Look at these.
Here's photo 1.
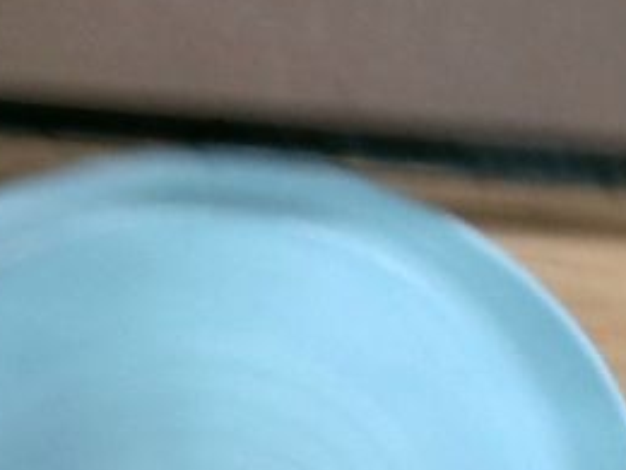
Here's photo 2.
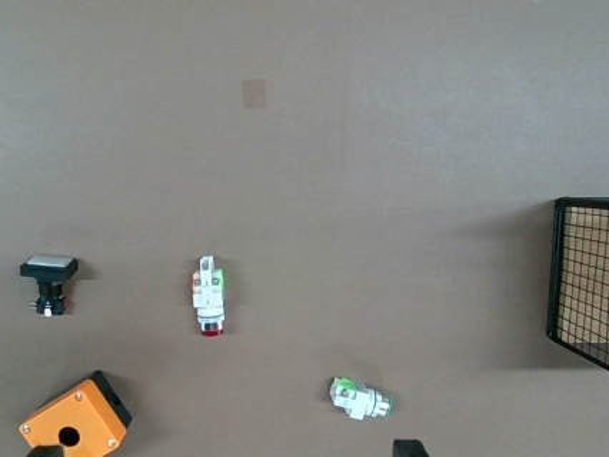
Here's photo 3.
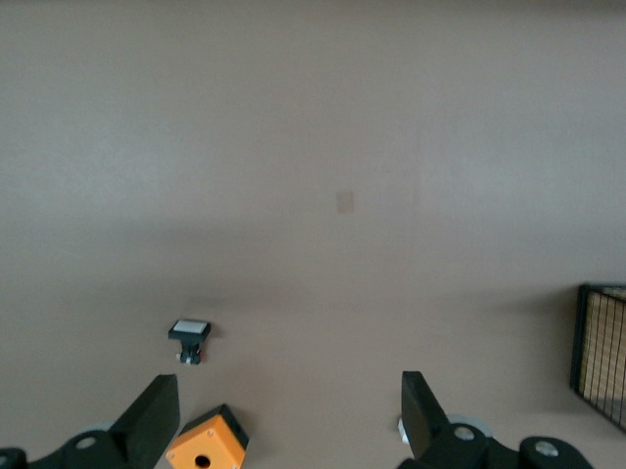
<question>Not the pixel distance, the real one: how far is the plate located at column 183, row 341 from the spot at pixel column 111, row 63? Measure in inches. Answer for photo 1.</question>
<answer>Going straight from the plate located at column 183, row 341 to the spot at pixel column 111, row 63 covers 6.8 in.</answer>
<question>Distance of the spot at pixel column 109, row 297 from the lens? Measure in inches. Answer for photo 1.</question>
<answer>The spot at pixel column 109, row 297 lies at roughly 6.7 in from the camera.</answer>
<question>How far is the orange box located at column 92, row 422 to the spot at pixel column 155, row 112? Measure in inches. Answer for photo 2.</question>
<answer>Taking depth into account, the orange box located at column 92, row 422 and the spot at pixel column 155, row 112 are 12.7 in apart.</answer>
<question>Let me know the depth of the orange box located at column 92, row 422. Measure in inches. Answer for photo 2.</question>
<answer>The distance between the lens and the orange box located at column 92, row 422 is 20.9 in.</answer>
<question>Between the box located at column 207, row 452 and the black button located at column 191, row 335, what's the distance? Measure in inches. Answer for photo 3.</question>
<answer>Between the box located at column 207, row 452 and the black button located at column 191, row 335, the distance is 6.1 in.</answer>
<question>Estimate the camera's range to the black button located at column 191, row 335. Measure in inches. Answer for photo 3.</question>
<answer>Seen from the camera, the black button located at column 191, row 335 lies at a depth of 20.3 in.</answer>
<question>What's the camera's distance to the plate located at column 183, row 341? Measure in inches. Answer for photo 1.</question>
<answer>The distance between the lens and the plate located at column 183, row 341 is 7.0 in.</answer>
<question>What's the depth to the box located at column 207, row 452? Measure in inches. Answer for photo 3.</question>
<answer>The image puts the box located at column 207, row 452 at a depth of 19.7 in.</answer>
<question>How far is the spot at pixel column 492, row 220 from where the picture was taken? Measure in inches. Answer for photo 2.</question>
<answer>The spot at pixel column 492, row 220 is at a depth of 24.2 in.</answer>
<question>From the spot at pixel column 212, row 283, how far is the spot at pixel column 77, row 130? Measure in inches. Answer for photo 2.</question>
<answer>Measured in 3D, the distance from the spot at pixel column 212, row 283 to the spot at pixel column 77, row 130 is 8.4 in.</answer>
